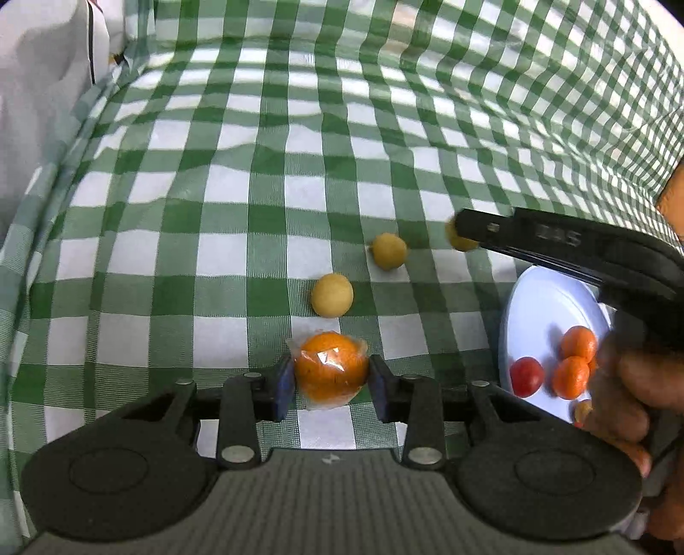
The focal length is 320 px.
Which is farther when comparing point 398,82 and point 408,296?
point 398,82

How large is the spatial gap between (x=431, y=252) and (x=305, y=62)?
0.286 m

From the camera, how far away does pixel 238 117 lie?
25.5 centimetres

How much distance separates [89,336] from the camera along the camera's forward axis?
0.151 metres

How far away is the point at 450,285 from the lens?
24.8 centimetres

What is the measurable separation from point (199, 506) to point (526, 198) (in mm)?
408

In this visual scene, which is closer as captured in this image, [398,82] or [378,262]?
[378,262]

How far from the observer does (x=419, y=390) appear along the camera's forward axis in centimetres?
9.0

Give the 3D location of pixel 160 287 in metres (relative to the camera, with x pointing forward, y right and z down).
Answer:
(0.179, -0.109, 0.002)

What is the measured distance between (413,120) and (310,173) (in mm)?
166

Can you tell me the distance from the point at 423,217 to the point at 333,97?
0.556 feet

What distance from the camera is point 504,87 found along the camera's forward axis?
0.400 m

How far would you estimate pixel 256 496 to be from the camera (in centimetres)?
4.7

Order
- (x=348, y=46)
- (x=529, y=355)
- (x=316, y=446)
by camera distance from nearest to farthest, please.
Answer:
(x=316, y=446)
(x=529, y=355)
(x=348, y=46)

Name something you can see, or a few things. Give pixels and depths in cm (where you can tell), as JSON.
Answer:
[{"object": "pale blue plate", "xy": [543, 308], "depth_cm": 25.7}, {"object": "fruit", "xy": [458, 242]}]

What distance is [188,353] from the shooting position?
16.9 centimetres

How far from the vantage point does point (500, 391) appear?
84 millimetres

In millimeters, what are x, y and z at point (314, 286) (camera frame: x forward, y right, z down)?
(199, -12, 1)
